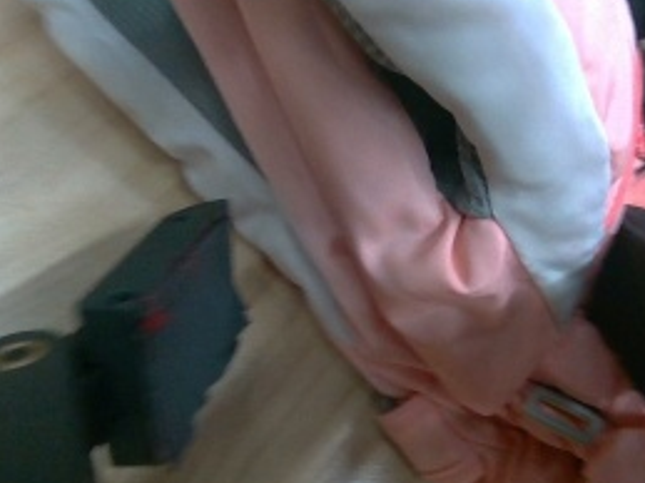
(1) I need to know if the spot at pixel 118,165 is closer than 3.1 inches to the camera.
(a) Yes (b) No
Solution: b
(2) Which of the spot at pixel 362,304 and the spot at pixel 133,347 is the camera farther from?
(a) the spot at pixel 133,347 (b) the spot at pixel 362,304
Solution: b
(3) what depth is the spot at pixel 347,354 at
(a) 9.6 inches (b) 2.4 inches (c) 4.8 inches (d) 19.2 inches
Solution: c
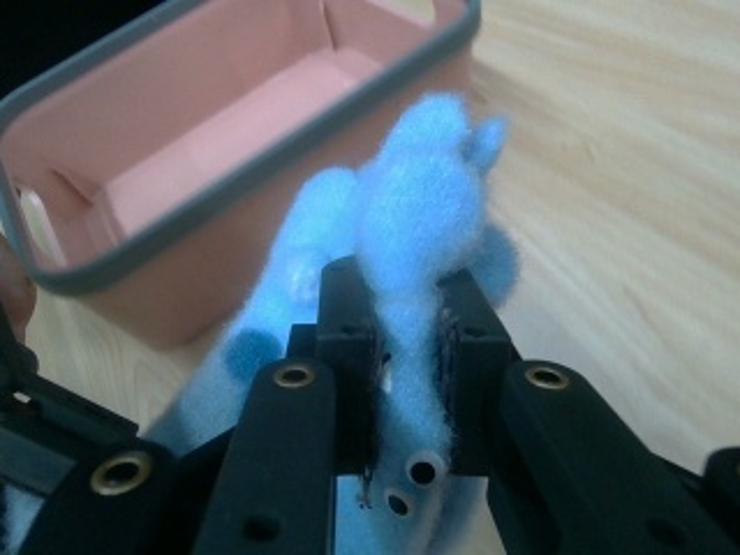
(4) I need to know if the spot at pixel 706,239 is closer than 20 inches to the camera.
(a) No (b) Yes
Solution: b
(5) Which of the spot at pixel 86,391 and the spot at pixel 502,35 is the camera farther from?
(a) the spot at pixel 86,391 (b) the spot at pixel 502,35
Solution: b
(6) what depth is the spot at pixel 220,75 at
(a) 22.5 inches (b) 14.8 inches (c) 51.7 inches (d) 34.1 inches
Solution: b
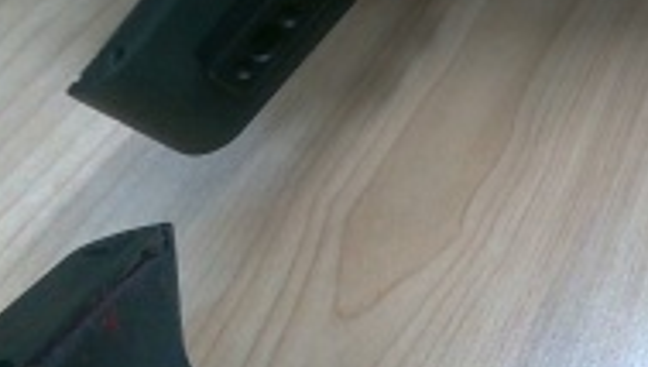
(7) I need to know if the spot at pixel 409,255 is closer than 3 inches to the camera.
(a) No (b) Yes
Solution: a
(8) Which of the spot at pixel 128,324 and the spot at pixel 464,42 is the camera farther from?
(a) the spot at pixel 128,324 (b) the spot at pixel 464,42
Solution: b
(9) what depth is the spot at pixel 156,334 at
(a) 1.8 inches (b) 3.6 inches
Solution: b
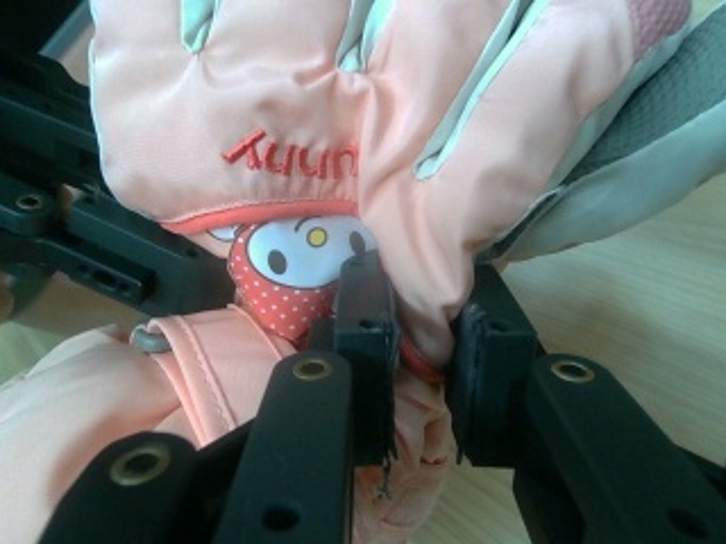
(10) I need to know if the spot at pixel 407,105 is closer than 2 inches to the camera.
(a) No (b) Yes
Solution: a
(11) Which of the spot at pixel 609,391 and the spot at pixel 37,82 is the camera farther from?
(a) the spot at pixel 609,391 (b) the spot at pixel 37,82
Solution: b
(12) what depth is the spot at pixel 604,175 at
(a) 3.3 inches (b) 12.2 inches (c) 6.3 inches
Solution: a
